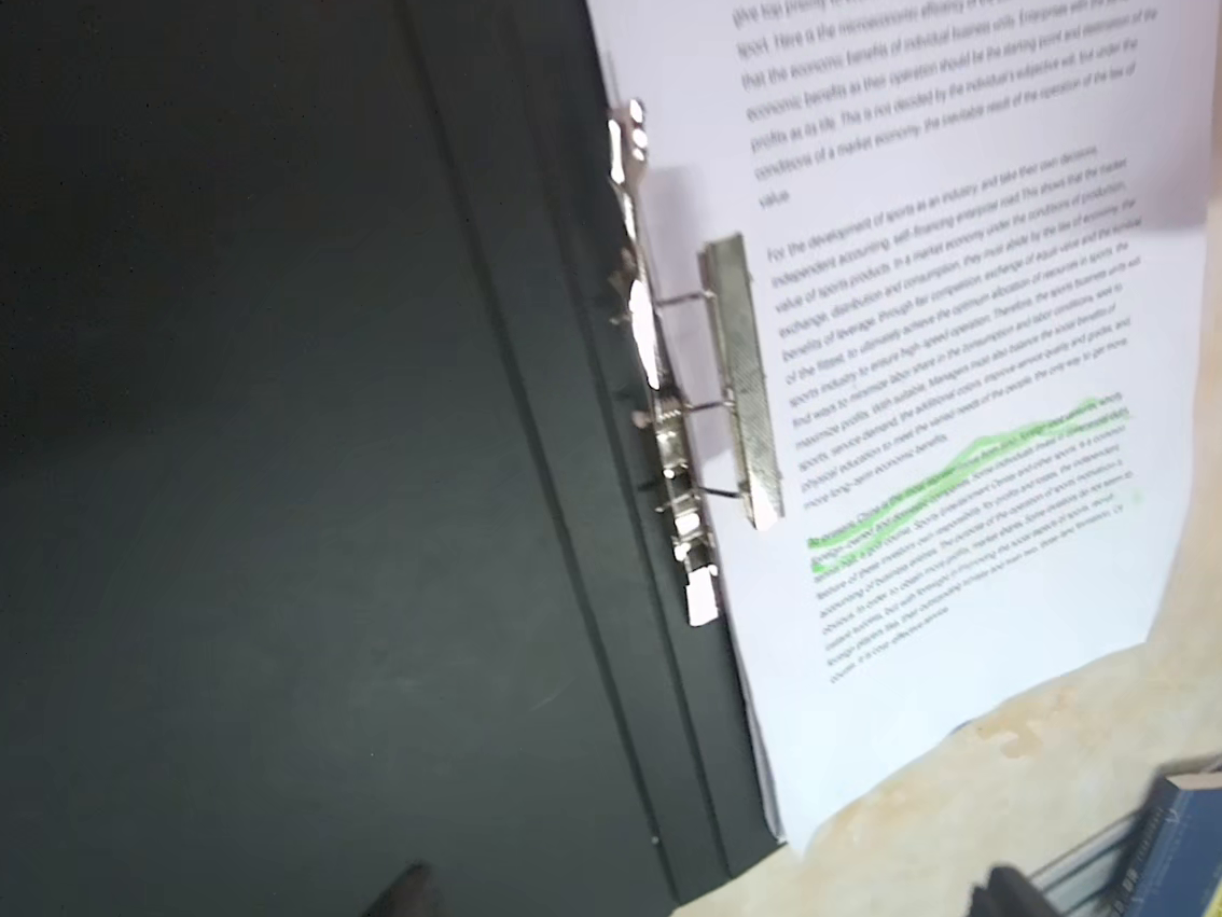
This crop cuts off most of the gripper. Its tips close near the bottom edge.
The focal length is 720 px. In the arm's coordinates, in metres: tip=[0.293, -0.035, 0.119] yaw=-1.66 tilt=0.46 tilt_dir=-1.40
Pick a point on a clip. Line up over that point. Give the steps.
Clip: pixel (739, 375)
Where the gripper would land: (510, 564)
Offset right in the image ≈ 0.063 m
Offset up in the image ≈ 0.042 m
Image right, in the arm's axes = (cos(yaw), sin(yaw)) = (cos(-1.66), sin(-1.66)) = (-0.089, -0.996)
Image up, in the arm's axes = (-sin(yaw), cos(yaw)) = (0.996, -0.089)
Move = offset right * image right + offset up * image up = 0.063 * (-0.089, -0.996) + 0.042 * (0.996, -0.089) = (0.036, -0.066) m
Goal = tip + move = (0.293, -0.035) + (0.036, -0.066) = (0.329, -0.101) m
Distance to move = sqrt(0.036^2 + (-0.066)^2) = 0.075 m
Lined up before moving (within 0.02 m)? 0.075 >= 0.02, so no
